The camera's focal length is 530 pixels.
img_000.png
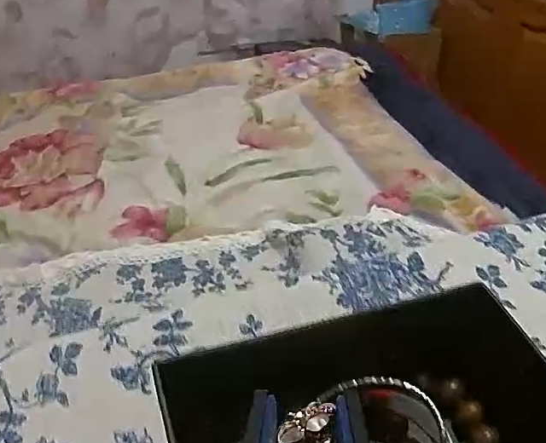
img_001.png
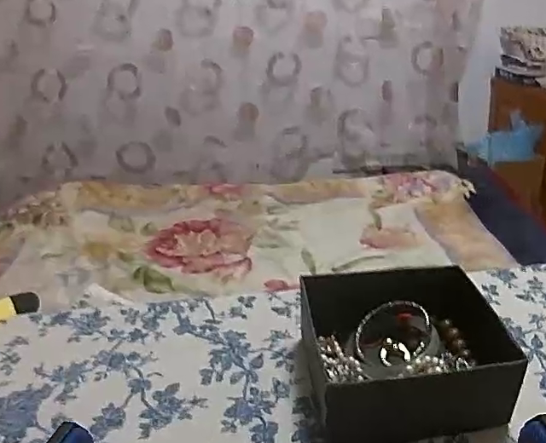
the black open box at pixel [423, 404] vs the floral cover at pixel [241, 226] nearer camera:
black open box
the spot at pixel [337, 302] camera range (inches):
15.7
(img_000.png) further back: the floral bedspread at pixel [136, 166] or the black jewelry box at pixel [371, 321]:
floral bedspread
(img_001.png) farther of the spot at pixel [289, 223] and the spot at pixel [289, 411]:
spot at pixel [289, 223]
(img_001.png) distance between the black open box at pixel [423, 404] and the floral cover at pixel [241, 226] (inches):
40.9
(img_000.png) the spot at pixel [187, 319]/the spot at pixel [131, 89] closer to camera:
spot at pixel [187, 319]
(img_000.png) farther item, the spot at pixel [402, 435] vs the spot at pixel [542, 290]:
spot at pixel [542, 290]
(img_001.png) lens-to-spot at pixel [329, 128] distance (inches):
88.1
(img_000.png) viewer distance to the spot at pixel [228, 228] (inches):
30.2
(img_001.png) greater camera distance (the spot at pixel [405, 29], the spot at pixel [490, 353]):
spot at pixel [405, 29]
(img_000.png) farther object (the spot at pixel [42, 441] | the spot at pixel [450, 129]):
spot at pixel [450, 129]
